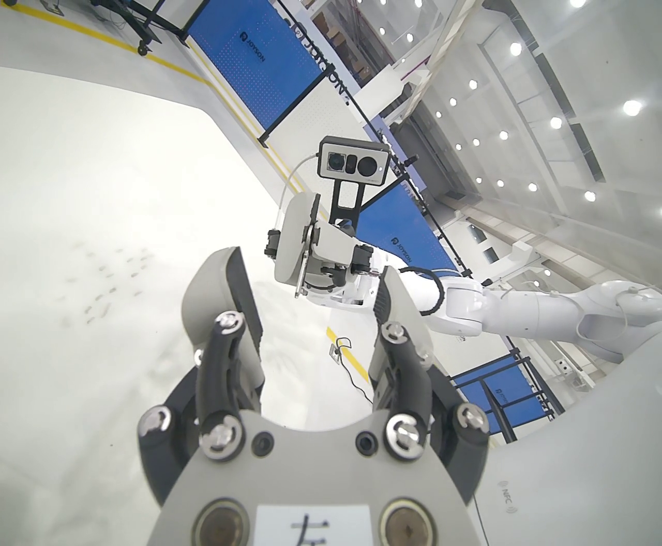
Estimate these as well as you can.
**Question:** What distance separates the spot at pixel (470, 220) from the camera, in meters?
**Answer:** 6.24 metres

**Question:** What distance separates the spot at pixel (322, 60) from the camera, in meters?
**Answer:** 2.35 metres

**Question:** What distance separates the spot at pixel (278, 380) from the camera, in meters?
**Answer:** 0.36 metres

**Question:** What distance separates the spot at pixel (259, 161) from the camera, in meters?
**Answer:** 2.58 metres

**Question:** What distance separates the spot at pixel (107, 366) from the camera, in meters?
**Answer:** 0.20 metres

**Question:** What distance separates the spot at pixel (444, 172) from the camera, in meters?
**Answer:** 6.72 metres

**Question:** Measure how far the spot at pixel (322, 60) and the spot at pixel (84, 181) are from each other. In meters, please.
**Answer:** 2.90 metres

